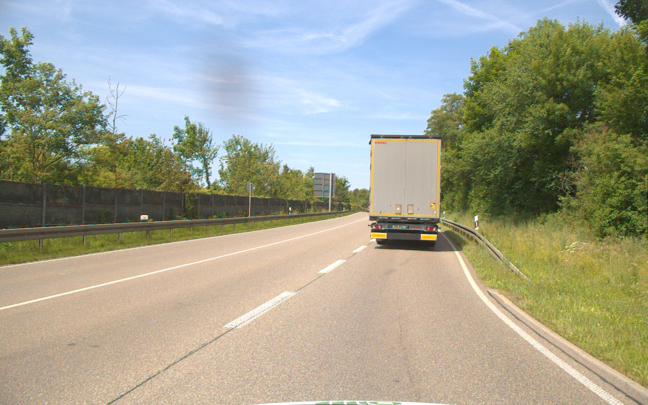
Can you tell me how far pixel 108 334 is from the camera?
636 centimetres

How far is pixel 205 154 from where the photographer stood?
162 ft

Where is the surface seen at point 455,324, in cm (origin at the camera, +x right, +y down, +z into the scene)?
(171, 162, 739)

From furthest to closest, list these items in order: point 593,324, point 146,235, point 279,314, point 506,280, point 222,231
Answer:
point 222,231 > point 146,235 > point 506,280 > point 279,314 > point 593,324

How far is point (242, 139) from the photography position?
150 feet

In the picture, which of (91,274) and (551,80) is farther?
(551,80)

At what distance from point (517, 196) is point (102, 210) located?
28859 millimetres

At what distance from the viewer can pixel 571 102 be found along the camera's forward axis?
93.8 ft

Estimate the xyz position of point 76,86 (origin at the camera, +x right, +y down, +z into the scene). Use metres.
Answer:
(-10.24, -4.36, 22.07)

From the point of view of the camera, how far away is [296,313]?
7788mm

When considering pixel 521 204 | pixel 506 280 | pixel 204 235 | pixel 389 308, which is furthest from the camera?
pixel 521 204

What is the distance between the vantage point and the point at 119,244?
61.2 feet

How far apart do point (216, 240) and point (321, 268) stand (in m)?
11.1

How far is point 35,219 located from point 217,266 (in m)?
7.14

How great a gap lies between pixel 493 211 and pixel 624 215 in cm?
2343

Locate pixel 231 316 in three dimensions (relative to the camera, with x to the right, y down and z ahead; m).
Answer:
(-1.34, 1.52, 7.44)

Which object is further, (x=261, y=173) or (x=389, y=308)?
(x=261, y=173)

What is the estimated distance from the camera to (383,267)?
45.8 ft

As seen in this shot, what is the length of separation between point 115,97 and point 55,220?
11.0m

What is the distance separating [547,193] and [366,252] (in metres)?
18.9

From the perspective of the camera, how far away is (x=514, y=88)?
97.0 ft

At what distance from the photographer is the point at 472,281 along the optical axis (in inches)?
461

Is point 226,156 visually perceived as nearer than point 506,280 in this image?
No
